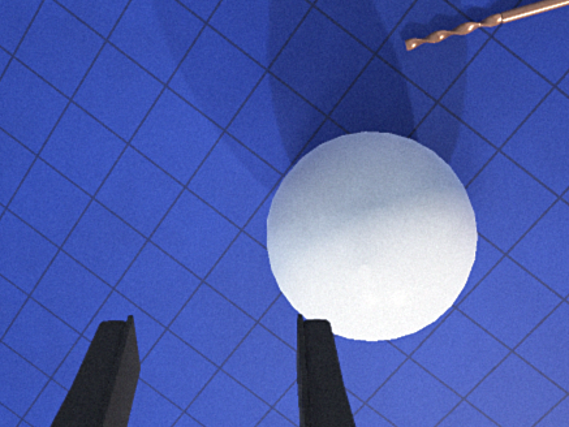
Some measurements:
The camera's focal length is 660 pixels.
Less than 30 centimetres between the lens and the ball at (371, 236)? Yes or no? Yes
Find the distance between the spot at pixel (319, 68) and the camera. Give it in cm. About 20.1 centimetres
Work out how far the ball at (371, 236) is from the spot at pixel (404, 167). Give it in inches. About 0.8 inches
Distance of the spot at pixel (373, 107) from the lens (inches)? About 7.9 inches
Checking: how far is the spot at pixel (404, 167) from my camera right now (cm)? About 16.0 centimetres
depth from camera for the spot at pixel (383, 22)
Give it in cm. About 19.5 centimetres
